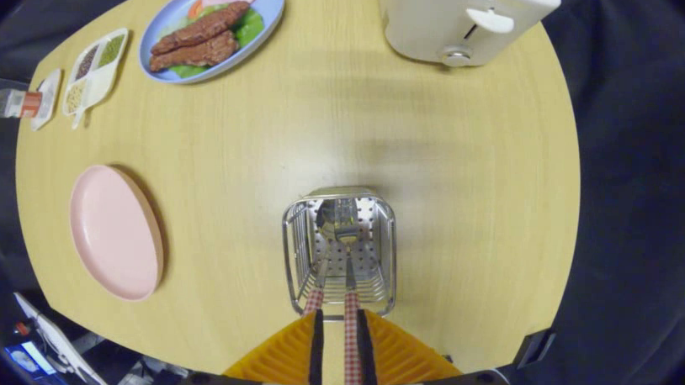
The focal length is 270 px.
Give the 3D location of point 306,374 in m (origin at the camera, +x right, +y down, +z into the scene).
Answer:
(-0.013, 0.078, 0.078)

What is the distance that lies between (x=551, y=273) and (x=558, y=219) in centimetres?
8.7

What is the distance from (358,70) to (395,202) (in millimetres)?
167

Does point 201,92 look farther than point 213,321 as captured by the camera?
No

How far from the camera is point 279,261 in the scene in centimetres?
28.7

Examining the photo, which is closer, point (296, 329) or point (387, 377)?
point (387, 377)

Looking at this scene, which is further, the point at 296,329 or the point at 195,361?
the point at 195,361

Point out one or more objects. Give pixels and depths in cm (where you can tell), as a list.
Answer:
- silver wire cutlery holder (340, 247)
- matt pink plate (114, 231): 28.0 cm
- red-checked-handled utensil (352, 344)
- table (320, 117): 27.1 cm

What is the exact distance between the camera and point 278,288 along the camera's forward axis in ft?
0.950

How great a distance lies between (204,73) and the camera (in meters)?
0.236

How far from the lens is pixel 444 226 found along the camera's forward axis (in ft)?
0.895

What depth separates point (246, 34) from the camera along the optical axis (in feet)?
0.812

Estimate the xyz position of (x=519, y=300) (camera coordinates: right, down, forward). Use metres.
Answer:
(0.235, 0.163, 0.274)

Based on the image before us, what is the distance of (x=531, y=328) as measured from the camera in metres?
0.276

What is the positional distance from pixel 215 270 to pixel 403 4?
0.366 m

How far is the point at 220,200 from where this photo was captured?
283 millimetres

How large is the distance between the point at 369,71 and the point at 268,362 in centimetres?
29.5

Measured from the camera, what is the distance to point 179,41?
22.2cm
